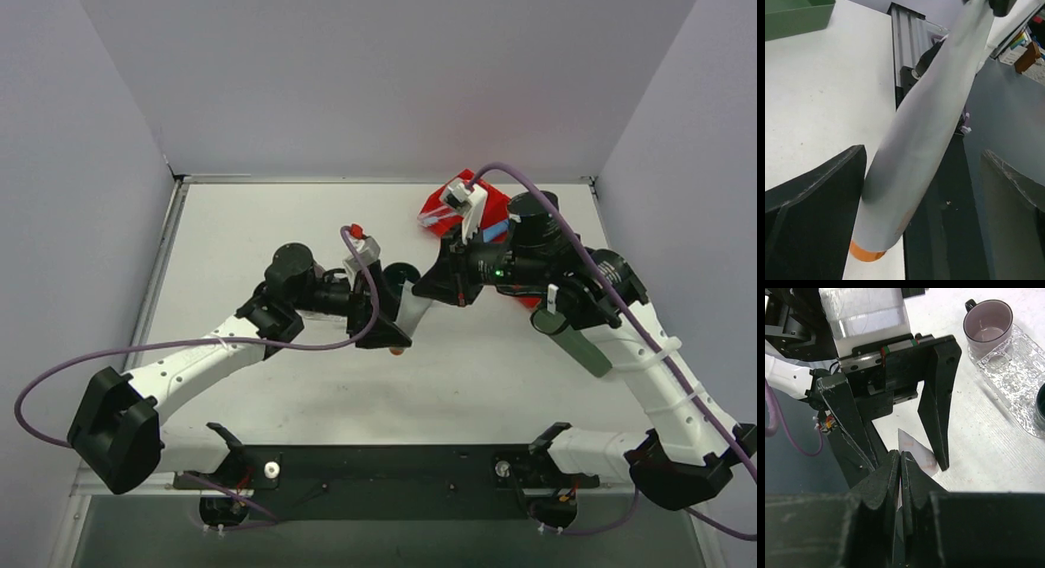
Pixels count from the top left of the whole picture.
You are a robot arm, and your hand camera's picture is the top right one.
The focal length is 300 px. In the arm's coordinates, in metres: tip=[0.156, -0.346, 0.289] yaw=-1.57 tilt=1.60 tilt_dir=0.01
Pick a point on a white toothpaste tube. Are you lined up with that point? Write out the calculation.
White toothpaste tube: at (925, 125)
Where the gripper would land if lowered vertically: (815, 273)
Gap right in the picture ≈ -0.018 m (measured in the arm's xy plane; from this camera angle, the point appears right of the landing spot)
Gap up in the picture ≈ -0.018 m (measured in the arm's xy plane; from this camera angle, the point appears above the landing spot)
Picture right, in the arm's axes = (cos(yaw), sin(yaw)) = (cos(-1.57), sin(-1.57)) = (0.001, -1.000)
Picture up, in the arm's axes = (-sin(yaw), cos(yaw)) = (1.000, 0.001)
Move = gap right × picture right + gap up × picture up = -0.018 × (0.001, -1.000) + (-0.018) × (1.000, 0.001) = (-0.018, 0.018) m
Goal = tip + move = (0.156, -0.346) + (-0.018, 0.018) = (0.138, -0.328) m
Distance to move = √((-0.018)² + 0.018²) = 0.025 m
Lined up (within 0.02 m)? 0.025 ≥ 0.02, so no
